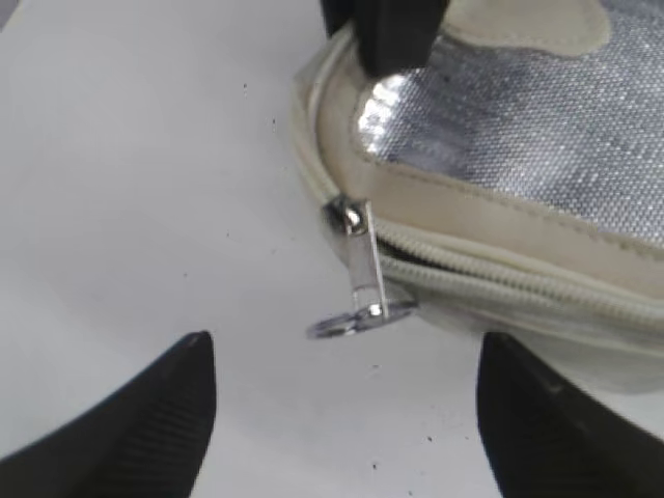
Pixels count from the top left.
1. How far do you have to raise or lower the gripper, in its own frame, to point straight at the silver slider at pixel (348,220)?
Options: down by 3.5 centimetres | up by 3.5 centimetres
up by 3.5 centimetres
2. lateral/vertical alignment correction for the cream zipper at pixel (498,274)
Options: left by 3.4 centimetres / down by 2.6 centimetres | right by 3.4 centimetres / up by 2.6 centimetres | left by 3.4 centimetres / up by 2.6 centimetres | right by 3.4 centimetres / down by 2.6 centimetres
right by 3.4 centimetres / up by 2.6 centimetres
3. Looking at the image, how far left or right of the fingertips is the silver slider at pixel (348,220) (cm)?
right by 0.1 centimetres
